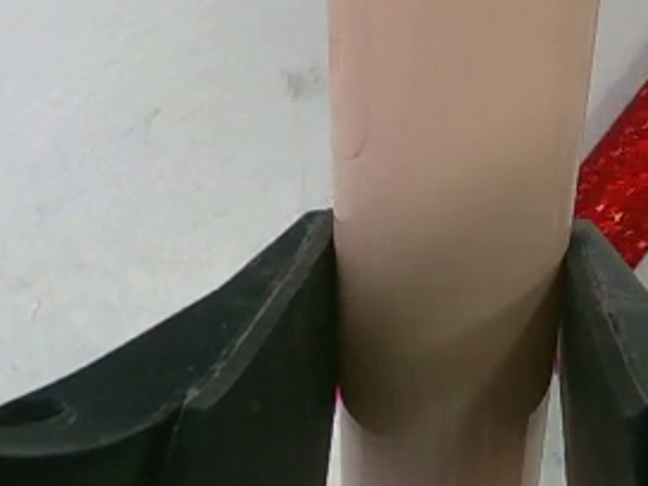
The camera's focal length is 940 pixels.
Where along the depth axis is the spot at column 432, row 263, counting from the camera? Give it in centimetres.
11.8 cm
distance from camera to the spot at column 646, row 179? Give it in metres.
0.315 m
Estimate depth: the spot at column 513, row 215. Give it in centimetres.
11.5 cm
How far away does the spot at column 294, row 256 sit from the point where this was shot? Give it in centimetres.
12.6 cm
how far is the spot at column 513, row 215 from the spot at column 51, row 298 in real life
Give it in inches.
11.6 in
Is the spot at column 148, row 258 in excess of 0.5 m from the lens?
no
